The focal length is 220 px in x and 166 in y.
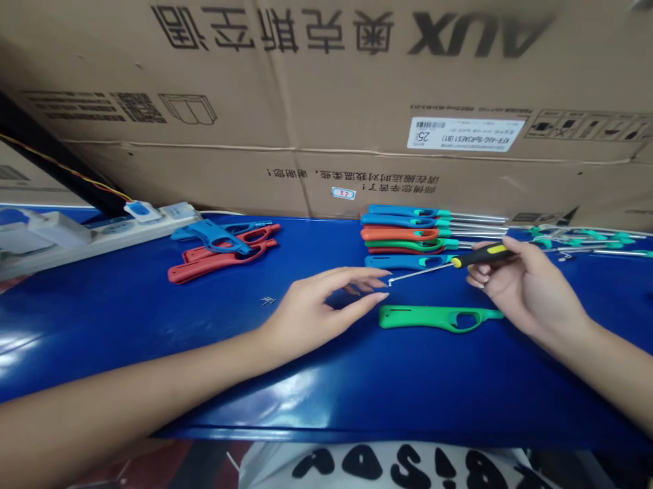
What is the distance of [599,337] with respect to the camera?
0.14 m

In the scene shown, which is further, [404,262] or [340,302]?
[404,262]

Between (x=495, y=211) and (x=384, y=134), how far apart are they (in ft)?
0.93

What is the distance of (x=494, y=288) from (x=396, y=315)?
12.4cm

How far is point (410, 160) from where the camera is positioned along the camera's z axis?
1.031ft

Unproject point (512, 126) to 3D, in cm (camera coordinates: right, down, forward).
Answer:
(24.0, -20.3, 24.1)

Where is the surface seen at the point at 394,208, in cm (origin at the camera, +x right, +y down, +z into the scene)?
(12.7, -8.9, 38.6)

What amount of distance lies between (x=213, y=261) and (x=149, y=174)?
267 mm

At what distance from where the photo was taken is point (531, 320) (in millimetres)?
174

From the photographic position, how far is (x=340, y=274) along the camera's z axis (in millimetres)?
212

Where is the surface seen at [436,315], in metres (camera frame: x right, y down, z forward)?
(0.134, 0.116, 0.247)

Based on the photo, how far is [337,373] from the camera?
0.810 feet

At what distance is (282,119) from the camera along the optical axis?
0.31 metres

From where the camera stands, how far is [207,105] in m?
0.32

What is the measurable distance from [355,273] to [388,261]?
132 mm

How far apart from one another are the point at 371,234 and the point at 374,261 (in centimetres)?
5.6

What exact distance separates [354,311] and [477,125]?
1.111ft

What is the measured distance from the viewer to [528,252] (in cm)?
17.2

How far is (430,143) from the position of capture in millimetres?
285
